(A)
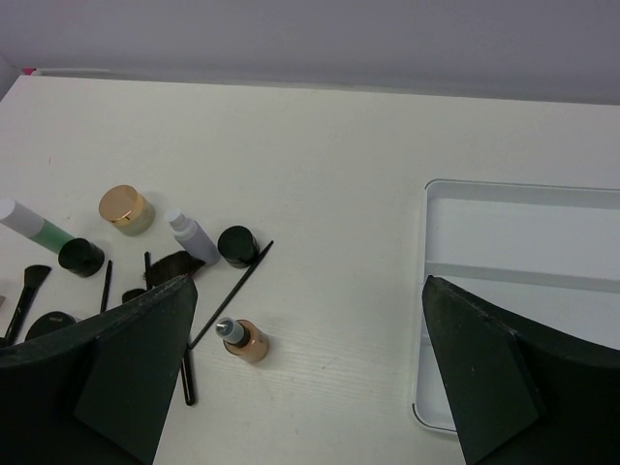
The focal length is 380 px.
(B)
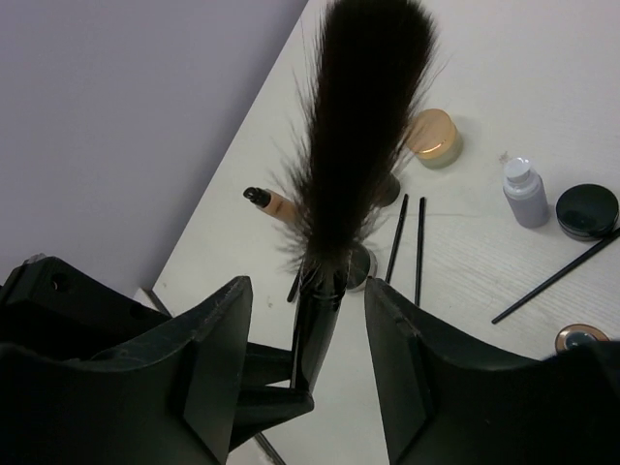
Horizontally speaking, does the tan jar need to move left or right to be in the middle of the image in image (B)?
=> Left
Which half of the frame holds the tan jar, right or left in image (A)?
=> Left
